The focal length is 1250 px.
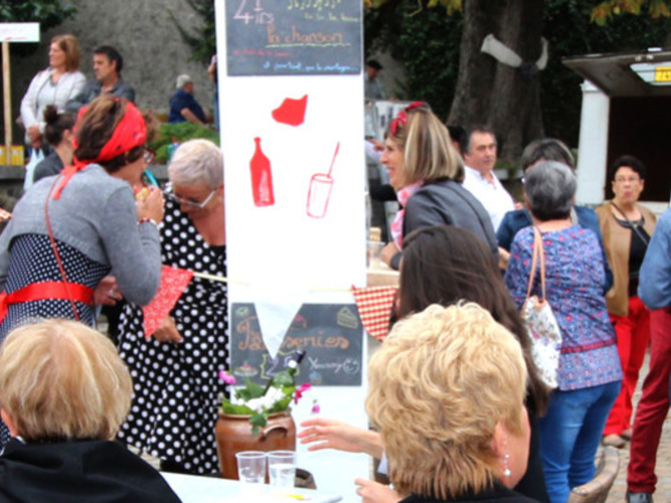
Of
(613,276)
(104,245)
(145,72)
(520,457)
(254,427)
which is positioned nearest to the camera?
(520,457)

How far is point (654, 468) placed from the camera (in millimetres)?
5139

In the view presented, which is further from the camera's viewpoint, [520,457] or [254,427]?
[254,427]

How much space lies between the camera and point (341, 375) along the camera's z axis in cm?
435

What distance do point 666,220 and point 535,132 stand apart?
11121 mm

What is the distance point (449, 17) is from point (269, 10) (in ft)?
46.1

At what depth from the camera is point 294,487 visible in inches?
133

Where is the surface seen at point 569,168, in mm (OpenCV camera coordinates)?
(939, -332, 4982)

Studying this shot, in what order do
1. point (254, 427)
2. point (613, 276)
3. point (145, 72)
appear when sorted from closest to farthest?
point (254, 427) → point (613, 276) → point (145, 72)

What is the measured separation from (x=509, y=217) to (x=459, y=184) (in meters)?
0.83

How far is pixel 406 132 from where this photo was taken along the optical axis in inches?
184

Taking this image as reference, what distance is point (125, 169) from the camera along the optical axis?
4.43m

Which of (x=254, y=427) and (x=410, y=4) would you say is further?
(x=410, y=4)

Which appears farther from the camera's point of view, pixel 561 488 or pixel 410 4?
pixel 410 4

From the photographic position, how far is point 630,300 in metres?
6.41

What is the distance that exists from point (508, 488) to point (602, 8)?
11.7 meters

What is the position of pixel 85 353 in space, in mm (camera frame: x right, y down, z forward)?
(-500, 204, 2507)

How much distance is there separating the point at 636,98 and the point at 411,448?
377 inches

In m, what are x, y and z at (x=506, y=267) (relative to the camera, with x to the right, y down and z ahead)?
(0.67, 0.06, 4.91)

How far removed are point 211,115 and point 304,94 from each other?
1168cm

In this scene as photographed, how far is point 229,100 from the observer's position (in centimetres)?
403

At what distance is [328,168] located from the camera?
4.09 metres

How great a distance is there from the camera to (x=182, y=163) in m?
4.36
